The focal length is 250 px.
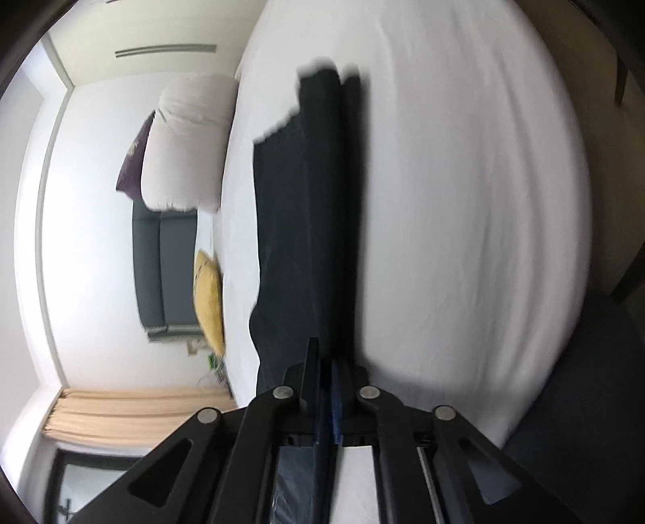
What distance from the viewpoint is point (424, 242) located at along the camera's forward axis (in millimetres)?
107

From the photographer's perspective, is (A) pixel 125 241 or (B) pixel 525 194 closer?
(B) pixel 525 194

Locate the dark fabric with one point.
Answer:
(290,242)

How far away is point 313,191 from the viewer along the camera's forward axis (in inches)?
5.46

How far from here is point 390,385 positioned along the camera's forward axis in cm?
12.4

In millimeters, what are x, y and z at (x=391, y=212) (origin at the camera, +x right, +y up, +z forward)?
(36, 33, 123)

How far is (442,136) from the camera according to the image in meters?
0.093

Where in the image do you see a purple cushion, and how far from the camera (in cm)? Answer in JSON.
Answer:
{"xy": [135, 161], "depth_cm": 86.3}

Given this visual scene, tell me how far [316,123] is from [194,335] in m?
2.260

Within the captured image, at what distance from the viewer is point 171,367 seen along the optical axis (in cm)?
199.5

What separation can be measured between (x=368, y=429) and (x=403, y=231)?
0.090 metres

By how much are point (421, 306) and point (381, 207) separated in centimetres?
5.7

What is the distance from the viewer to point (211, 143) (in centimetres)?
83.5

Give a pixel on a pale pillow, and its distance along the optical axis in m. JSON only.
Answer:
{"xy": [189, 141], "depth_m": 0.794}

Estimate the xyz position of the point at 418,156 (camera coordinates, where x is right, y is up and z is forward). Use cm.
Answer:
(4.7, 5.8, 10.5)

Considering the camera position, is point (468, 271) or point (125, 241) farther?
point (125, 241)

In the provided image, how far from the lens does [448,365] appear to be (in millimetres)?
96

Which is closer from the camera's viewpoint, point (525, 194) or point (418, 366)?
point (525, 194)

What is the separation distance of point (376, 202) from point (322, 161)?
1.56 inches

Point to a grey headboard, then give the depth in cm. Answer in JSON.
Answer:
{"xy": [161, 266], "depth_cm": 178.0}

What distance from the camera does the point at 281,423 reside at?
6.8cm

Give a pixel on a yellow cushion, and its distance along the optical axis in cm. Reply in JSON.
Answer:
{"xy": [209, 298], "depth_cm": 97.7}
